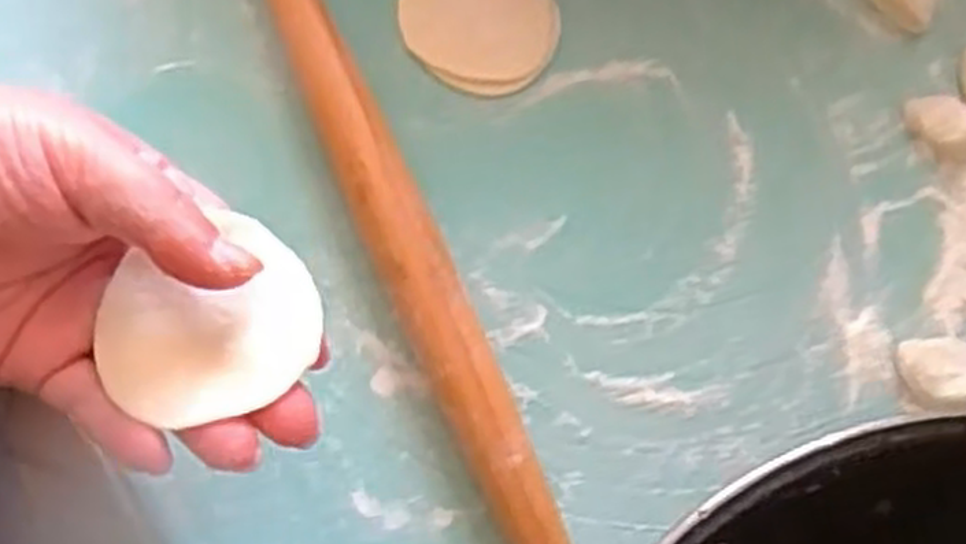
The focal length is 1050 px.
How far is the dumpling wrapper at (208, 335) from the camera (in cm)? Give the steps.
Opposite edges: (94, 322), (323, 321)
Actual span ~ 6.0 cm
Span in the image = sqrt((323 - 94)**2 + (322 - 321)**2) = 229 px
Depth = focal length * actual span / span in the image = 1050 * 6.0 / 229 = 27.5 cm
